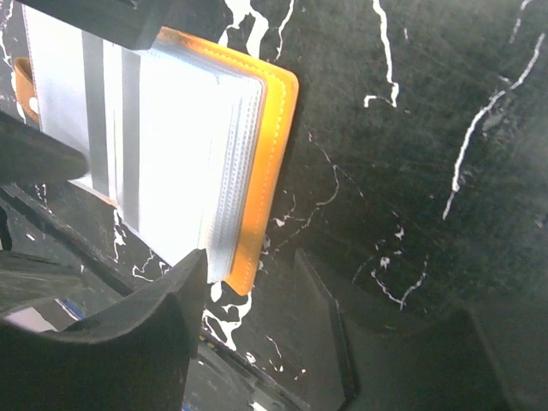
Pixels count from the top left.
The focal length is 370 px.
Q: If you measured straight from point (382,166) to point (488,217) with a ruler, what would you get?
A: 3.5 cm
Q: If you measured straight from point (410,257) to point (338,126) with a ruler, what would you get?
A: 5.2 cm
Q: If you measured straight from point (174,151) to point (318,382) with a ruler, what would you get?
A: 9.8 cm
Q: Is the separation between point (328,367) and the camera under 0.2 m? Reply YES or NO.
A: YES
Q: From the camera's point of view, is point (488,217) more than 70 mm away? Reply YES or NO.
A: YES
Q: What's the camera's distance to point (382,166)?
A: 12.5 cm
